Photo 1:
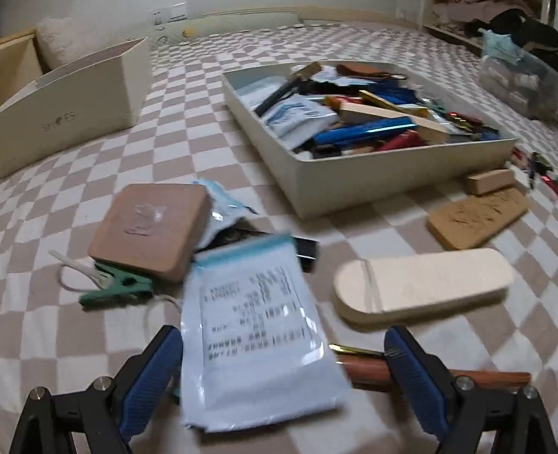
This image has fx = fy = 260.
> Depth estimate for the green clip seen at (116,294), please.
around 4.9 inches
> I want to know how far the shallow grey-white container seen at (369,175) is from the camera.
around 6.7 inches
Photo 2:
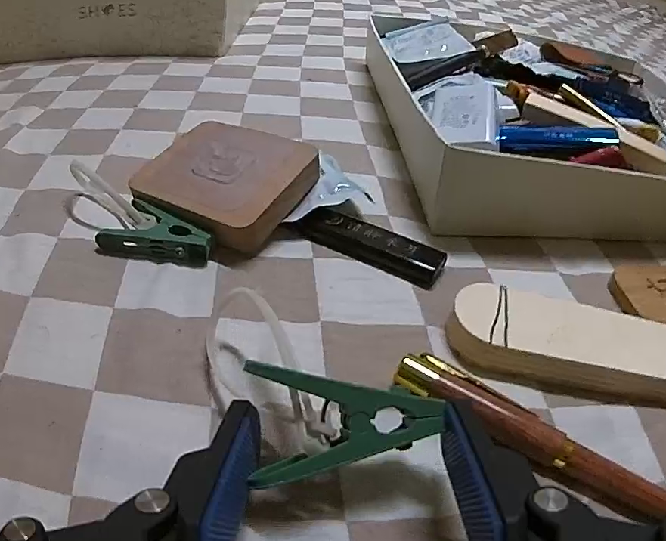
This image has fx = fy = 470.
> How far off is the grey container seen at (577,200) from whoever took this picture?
around 8.3 inches
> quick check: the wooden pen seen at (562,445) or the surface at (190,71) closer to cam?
the wooden pen seen at (562,445)
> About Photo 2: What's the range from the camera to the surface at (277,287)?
around 7.2 inches
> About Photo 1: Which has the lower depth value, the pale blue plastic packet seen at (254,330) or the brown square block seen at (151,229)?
the pale blue plastic packet
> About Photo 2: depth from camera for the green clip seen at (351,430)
around 4.3 inches
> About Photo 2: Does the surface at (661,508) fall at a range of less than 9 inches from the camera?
yes
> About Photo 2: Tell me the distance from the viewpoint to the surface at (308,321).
around 6.6 inches
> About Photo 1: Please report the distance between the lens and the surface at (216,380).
around 3.7 inches
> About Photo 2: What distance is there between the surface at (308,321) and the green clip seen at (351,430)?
around 2.5 inches
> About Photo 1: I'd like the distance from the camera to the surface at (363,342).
around 4.6 inches
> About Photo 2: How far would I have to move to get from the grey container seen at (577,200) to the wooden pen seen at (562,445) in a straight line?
around 5.4 inches
